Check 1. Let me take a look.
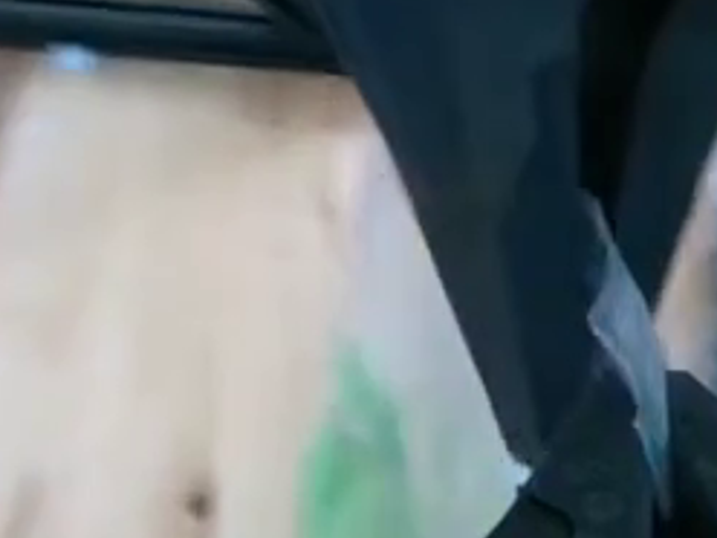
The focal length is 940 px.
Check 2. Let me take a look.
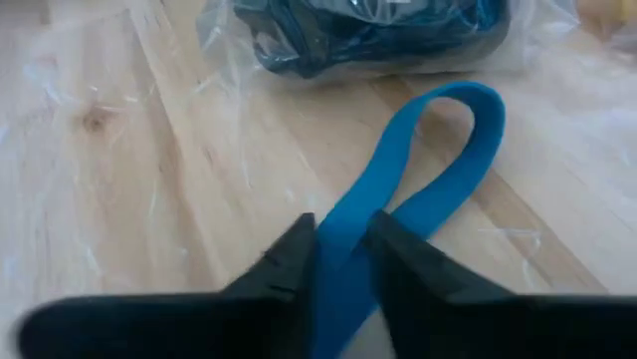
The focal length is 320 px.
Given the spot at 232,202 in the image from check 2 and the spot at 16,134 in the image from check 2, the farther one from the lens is the spot at 16,134 in the image from check 2.
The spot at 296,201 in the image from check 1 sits 16 inches from the camera.
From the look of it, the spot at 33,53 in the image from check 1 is 17 inches from the camera.
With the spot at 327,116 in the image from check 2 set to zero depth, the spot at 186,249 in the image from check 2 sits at -1 inch.
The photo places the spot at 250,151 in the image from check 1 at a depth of 16 inches.
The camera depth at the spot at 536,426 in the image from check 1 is 4 inches.
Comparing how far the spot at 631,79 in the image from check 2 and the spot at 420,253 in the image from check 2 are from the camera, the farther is the spot at 631,79 in the image from check 2.
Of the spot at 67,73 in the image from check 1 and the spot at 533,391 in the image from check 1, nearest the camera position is the spot at 533,391 in the image from check 1.
